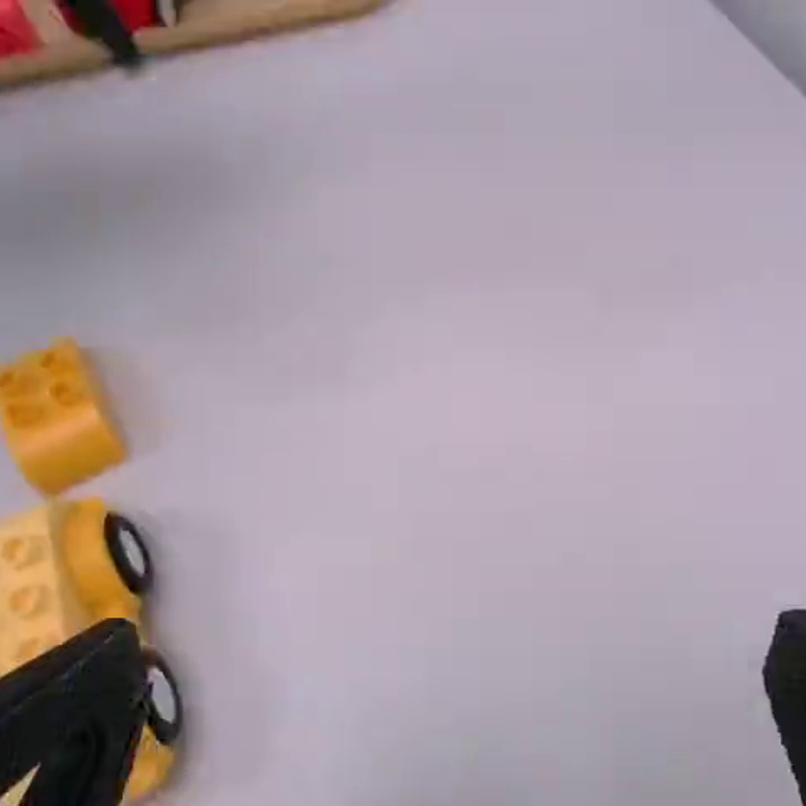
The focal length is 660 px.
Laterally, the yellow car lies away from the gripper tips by 123 mm left.
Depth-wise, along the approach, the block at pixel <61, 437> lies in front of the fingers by 136 mm.
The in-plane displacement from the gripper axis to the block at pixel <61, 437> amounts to 142 mm left and 38 mm down.
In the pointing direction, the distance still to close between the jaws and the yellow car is 71 mm.
